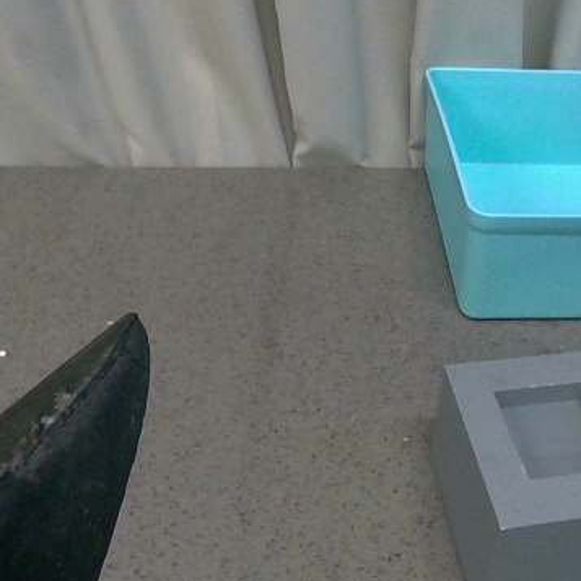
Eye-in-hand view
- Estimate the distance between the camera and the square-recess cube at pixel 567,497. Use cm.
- I'd estimate 28.0 centimeters.
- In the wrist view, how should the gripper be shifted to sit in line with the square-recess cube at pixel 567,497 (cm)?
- Shift 8.4 centimeters right and 18.1 centimeters down.
